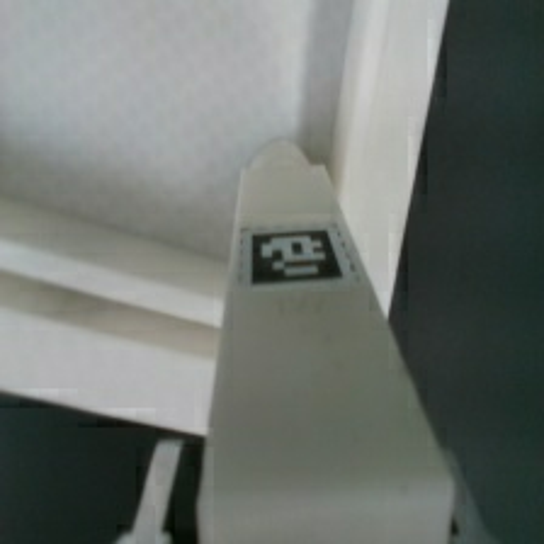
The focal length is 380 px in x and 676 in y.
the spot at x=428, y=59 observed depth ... 0.137 metres
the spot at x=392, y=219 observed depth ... 0.148 metres
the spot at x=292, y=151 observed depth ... 0.164 metres
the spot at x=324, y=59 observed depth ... 0.160 metres
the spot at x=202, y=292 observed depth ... 0.147 metres
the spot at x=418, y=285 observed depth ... 0.187 metres
